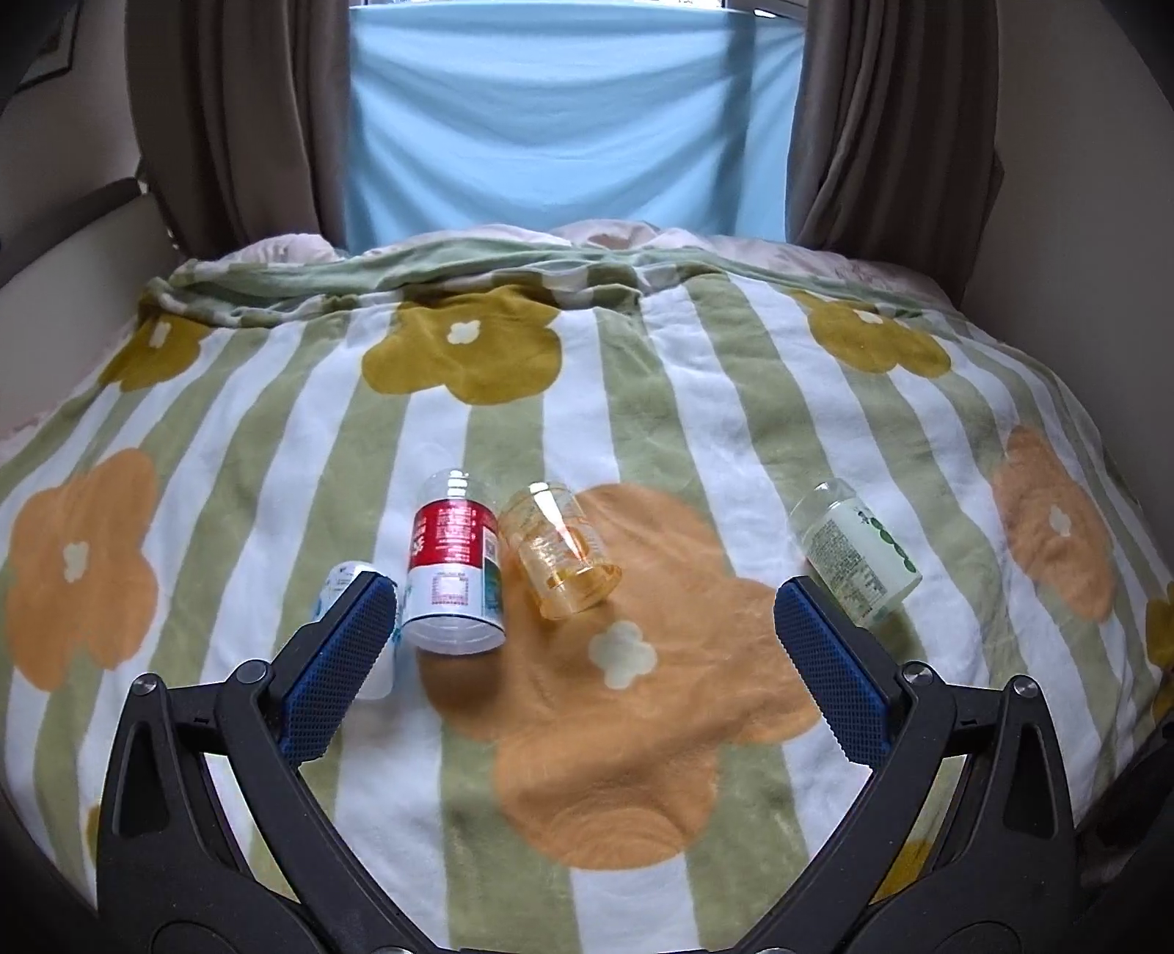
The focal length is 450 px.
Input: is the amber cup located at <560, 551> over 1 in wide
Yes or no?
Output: yes
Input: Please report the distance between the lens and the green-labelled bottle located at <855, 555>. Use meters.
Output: 0.263 m, roughly.
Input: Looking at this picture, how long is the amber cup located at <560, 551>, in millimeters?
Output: About 98 mm.
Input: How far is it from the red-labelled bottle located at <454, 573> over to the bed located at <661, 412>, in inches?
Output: I get 10.5 in.
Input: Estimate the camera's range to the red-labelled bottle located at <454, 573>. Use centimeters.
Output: It's 25.4 cm away.
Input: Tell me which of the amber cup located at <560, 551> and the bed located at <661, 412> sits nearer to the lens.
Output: The amber cup, it seems.
